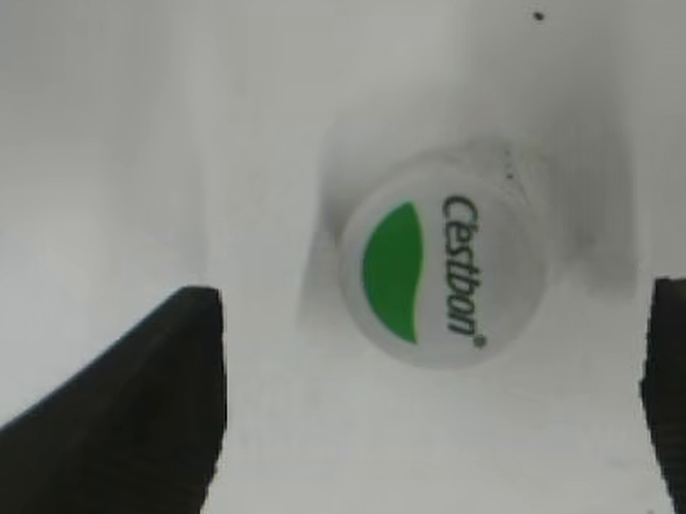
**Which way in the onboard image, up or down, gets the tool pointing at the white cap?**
Up

